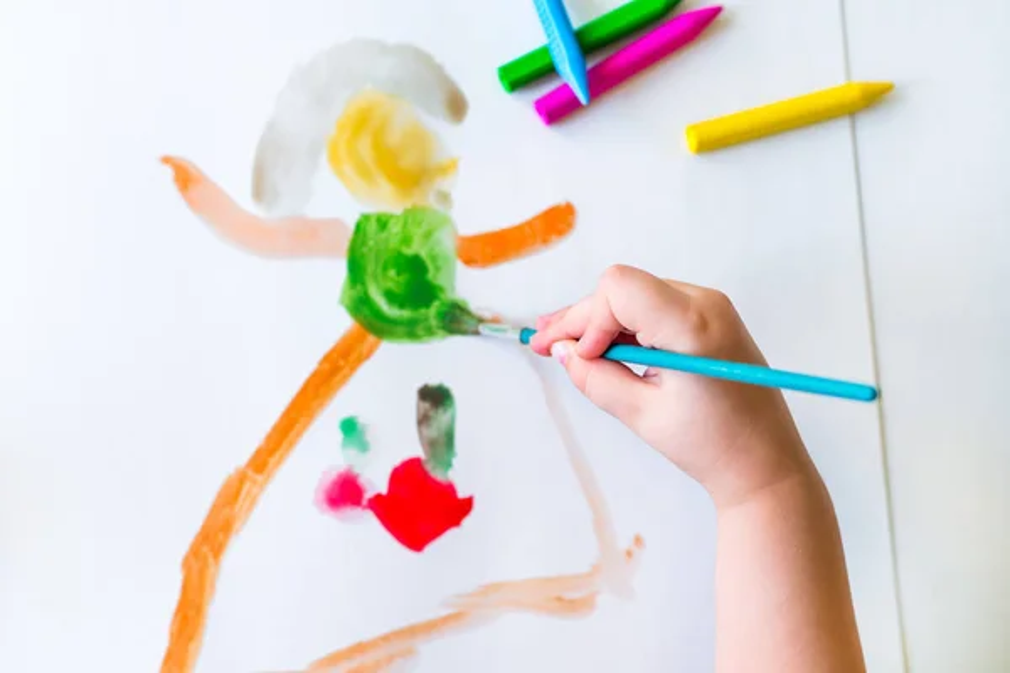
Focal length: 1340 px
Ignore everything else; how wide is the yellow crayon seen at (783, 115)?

0.013 meters

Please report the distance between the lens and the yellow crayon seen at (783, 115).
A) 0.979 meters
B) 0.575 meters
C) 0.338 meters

B) 0.575 meters

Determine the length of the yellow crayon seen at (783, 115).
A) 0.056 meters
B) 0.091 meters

B) 0.091 meters

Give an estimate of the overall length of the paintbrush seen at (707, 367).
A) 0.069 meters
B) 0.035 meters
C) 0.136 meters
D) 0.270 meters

C) 0.136 meters

